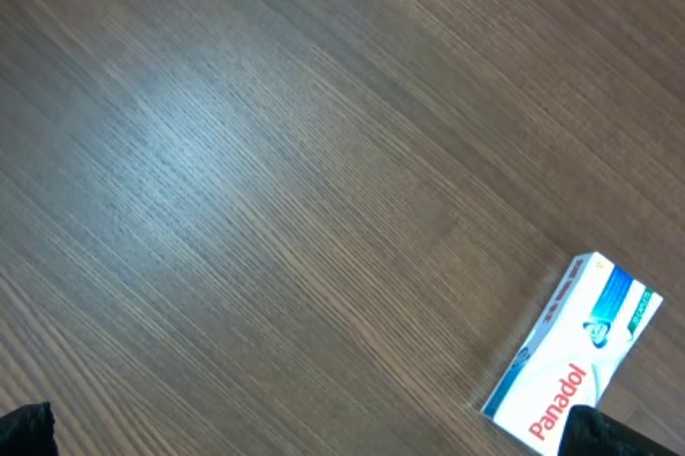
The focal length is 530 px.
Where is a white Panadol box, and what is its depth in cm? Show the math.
Pixel: (598, 311)
Endpoints: (517, 437), (623, 272)
Size in pixels = sqrt((623 - 517)**2 + (437 - 272)**2) = 196 px
Real size ~ 11.8 cm
Depth = focal length * real size / size in pixels = 530 * 11.8 / 196 = 31.9 cm
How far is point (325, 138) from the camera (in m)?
0.340
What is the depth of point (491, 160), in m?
0.347
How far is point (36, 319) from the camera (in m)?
0.310
